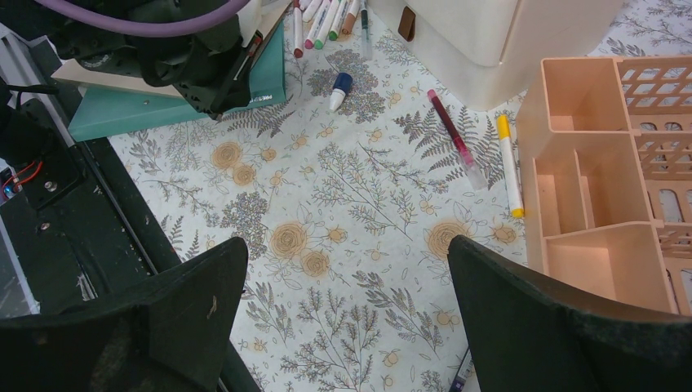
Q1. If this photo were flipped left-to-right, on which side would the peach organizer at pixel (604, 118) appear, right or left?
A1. left

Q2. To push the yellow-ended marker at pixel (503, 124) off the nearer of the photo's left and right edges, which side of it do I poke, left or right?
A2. left

